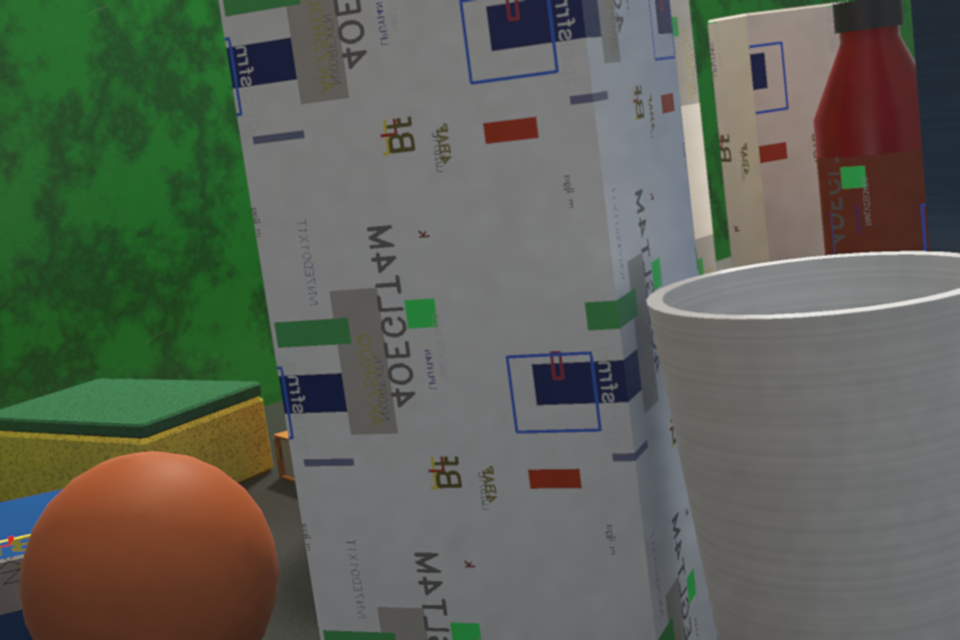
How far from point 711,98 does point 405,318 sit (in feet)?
4.313

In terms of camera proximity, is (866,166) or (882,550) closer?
(882,550)

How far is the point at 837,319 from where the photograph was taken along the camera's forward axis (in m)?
0.226

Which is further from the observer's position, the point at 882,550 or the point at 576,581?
the point at 576,581

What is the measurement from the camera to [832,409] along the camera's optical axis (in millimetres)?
231

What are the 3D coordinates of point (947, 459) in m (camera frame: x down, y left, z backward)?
(0.024, -0.081, -0.235)

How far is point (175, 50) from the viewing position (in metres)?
1.034

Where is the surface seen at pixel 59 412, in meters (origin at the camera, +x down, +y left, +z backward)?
(0.039, 0.176, -0.571)

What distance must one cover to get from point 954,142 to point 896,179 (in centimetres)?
33.0

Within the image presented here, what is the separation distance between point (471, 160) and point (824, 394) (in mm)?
86

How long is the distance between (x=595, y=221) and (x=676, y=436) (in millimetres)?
45

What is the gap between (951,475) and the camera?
0.775 feet

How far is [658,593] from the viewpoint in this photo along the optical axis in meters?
0.283

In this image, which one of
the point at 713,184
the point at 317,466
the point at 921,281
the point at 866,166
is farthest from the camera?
the point at 713,184

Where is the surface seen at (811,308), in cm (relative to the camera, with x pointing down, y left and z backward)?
(-0.2, -7.0, -28.8)

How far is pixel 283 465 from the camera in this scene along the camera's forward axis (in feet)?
1.877

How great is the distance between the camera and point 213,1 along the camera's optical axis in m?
1.058

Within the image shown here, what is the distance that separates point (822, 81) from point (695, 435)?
50.1 centimetres

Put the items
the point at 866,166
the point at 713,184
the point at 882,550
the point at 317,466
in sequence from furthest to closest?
the point at 713,184
the point at 866,166
the point at 317,466
the point at 882,550

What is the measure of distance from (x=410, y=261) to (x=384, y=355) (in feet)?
0.071

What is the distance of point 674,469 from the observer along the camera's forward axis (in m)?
0.300

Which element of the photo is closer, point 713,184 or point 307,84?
point 307,84

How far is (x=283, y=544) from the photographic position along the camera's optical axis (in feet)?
1.589
